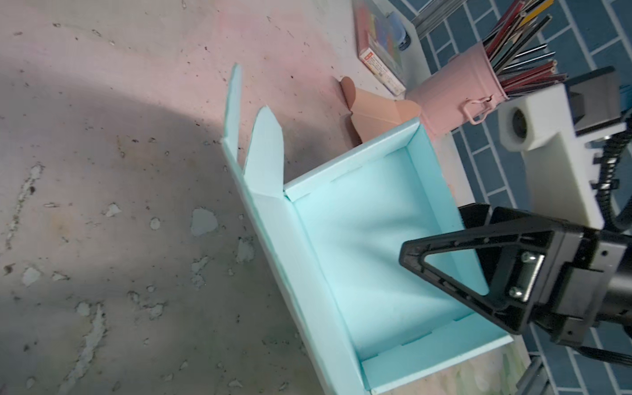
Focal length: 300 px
Prompt: Estimate how far from the lens point (167, 152) is. I need it in cm.
Response: That's 19.1 cm.

Prompt: In terms of distance from the camera, does point (178, 77) exceed point (503, 233)?
Response: Yes.

Prompt: Depth reading at point (425, 146) in cm?
Response: Estimated at 23.5 cm.

Prompt: Assess if point (335, 290) is at a larger distance from the camera than point (19, 331).
Response: Yes.

Prompt: what is distance of point (129, 249) to the camera
I need it in cm.
Response: Depth: 14.9 cm.

Prompt: Taking depth into account, what's the distance between point (425, 146) and point (503, 233) in cm?
Response: 7.5 cm or so.

Prompt: Please estimate how far point (19, 331) lies from point (178, 77). I need it in cm.
Response: About 18.2 cm, straight-line.

